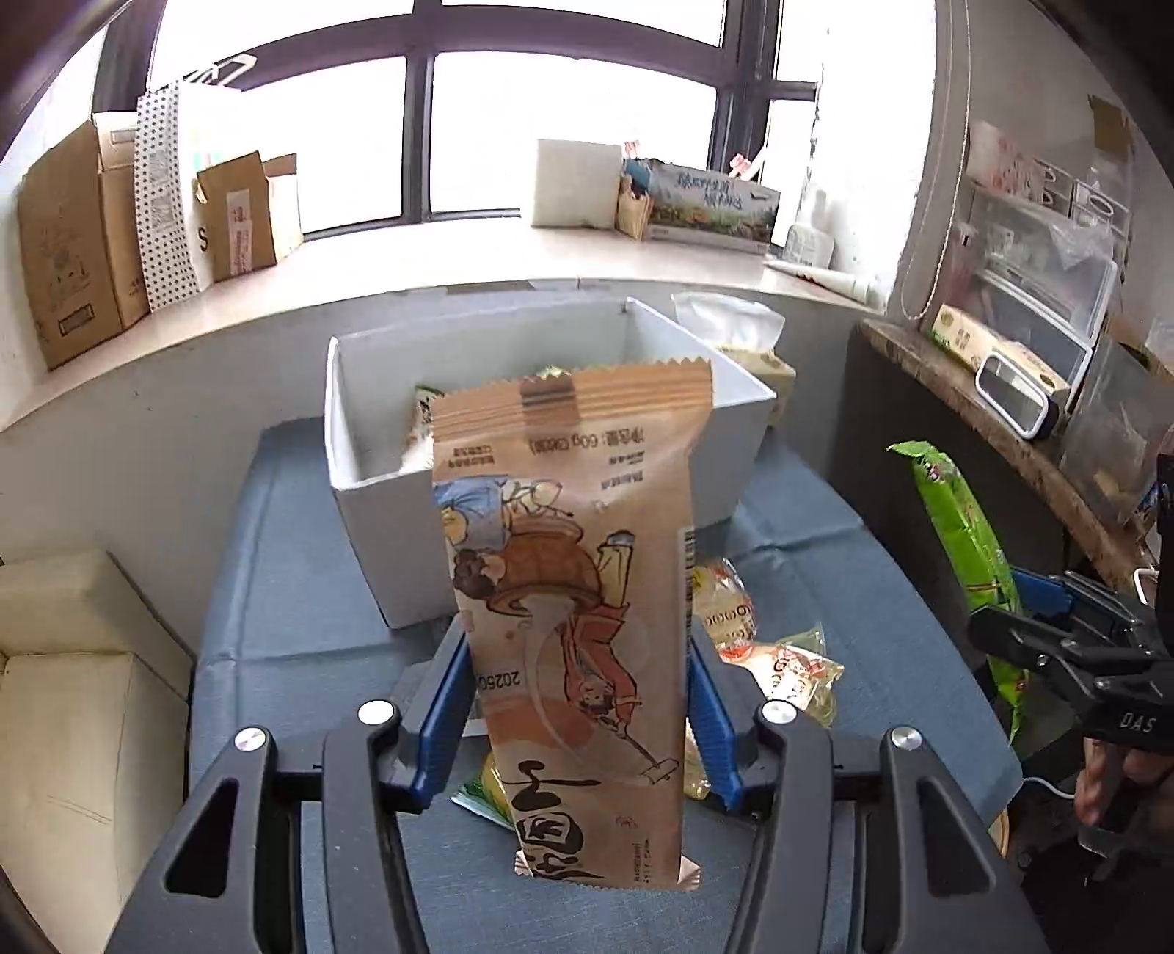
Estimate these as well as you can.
Please provide the camera-relative position of the tall brown snack packet as an (x, y, z) triple in cm, using the convention x right, y down, z forward. -> (0.0, 2.3, 9.9)
